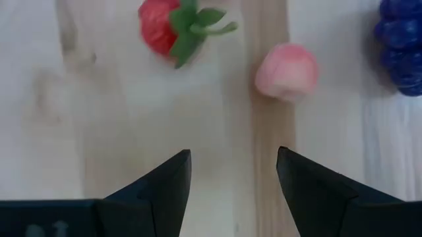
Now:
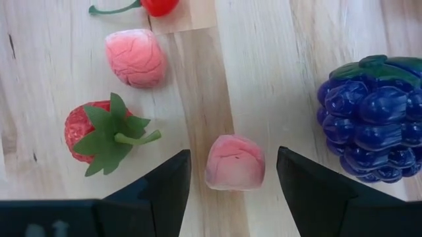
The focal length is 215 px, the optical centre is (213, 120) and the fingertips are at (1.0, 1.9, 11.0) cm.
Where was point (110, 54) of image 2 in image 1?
out of view
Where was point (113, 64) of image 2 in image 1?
out of view
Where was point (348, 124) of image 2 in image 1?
[413, 26]
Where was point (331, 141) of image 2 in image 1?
[392, 46]
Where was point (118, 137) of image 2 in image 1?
[192, 28]
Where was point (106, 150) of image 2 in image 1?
[183, 37]
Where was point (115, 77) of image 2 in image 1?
out of view
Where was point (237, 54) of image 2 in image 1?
out of view
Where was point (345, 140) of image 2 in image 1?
[409, 43]
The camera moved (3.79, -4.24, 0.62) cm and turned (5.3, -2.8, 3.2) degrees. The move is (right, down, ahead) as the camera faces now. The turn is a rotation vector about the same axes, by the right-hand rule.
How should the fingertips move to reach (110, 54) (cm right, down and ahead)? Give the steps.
In image 1: out of view, so can't triangulate
Depth ≈ 10.1 cm
Right of the camera = (x - centre x) × depth / focal length = (110 - 213) × 10.1 / 215 = -4.8 cm
Down from the camera = (y - centre y) × depth / focal length = (54 - 120) × 10.1 / 215 = -3.1 cm
From the fingertips = (right, down, depth) - fingertips = (-4.8, -3.1, 10.1) - (1.0, 1.9, 11.0) = (-5.8, -5.0, -0.9) cm
Would the fingertips close on that exact spot? no
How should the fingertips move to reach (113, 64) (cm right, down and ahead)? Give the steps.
In image 1: out of view, so can't triangulate
Depth ≈ 10.1 cm
Right of the camera = (x - centre x) × depth / focal length = (113 - 213) × 10.1 / 215 = -4.7 cm
Down from the camera = (y - centre y) × depth / focal length = (64 - 120) × 10.1 / 215 = -2.6 cm
From the fingertips = (right, down, depth) - fingertips = (-4.7, -2.6, 10.1) - (1.0, 1.9, 11.0) = (-5.7, -4.5, -0.9) cm
Would the fingertips close on that exact spot? no
